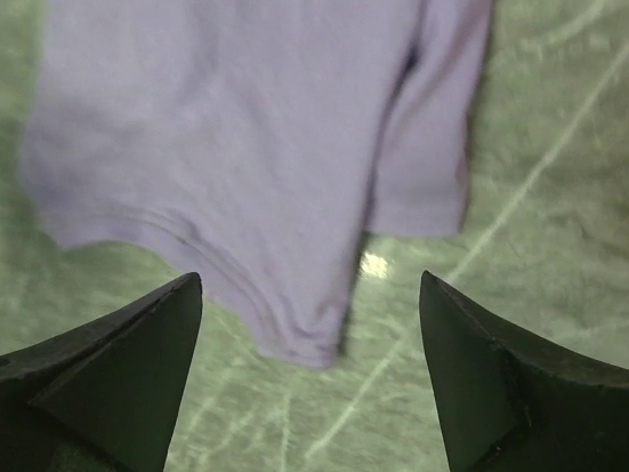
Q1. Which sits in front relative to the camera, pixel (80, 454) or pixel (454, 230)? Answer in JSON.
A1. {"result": "pixel (80, 454)"}

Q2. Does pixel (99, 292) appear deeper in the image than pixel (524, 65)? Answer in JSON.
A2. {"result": true}

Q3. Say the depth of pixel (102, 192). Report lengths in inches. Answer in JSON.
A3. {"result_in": 13.2}

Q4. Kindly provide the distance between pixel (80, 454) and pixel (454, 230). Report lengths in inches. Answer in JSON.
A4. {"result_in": 8.1}

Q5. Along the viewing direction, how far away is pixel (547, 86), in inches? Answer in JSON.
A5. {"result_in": 8.4}

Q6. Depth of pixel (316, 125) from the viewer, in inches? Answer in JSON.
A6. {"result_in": 9.5}

